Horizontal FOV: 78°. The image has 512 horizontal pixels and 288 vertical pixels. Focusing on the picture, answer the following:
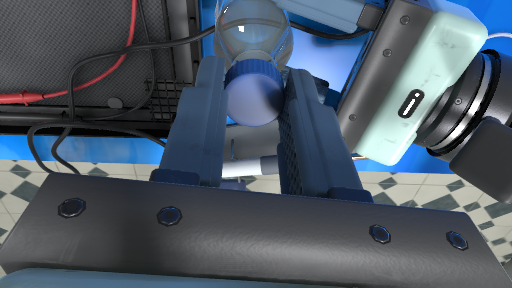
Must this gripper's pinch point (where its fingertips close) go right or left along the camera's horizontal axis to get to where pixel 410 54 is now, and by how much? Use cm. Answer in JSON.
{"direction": "right", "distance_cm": 8.3}

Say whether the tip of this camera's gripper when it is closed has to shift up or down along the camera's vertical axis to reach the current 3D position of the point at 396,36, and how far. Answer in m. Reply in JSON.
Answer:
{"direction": "up", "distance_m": 0.029}

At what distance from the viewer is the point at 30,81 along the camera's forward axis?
0.280m

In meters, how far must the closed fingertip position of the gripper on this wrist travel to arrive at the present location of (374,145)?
0.095

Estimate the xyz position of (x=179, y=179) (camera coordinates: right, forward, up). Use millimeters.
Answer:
(-19, 79, -9)

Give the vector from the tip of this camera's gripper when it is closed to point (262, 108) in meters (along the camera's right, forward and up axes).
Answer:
(0.004, -0.006, -0.010)

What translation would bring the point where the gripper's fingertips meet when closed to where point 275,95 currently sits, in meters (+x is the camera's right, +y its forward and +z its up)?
(0.010, -0.011, -0.005)

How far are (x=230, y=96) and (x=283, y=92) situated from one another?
24 mm

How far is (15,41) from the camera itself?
0.257m

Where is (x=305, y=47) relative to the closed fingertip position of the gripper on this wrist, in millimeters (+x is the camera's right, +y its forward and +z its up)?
(43, 118, 56)

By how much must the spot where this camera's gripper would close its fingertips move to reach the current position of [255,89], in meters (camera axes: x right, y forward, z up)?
(0.001, -0.013, -0.002)

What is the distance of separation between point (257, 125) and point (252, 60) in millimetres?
30

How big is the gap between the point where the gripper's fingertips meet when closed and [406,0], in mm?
87

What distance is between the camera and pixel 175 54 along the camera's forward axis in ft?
0.867

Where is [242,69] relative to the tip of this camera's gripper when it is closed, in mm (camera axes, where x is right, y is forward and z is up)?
(-5, -13, 6)

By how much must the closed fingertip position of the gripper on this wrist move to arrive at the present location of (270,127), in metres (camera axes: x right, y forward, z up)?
(0.016, 0.165, -0.010)

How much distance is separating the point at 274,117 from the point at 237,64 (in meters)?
0.030

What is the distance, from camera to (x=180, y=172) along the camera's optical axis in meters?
0.081

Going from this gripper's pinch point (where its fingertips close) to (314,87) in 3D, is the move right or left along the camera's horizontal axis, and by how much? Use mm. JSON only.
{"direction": "right", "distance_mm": 26}

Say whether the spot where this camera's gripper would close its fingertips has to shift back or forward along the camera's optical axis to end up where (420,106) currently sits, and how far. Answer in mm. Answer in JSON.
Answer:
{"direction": "forward", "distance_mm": 28}
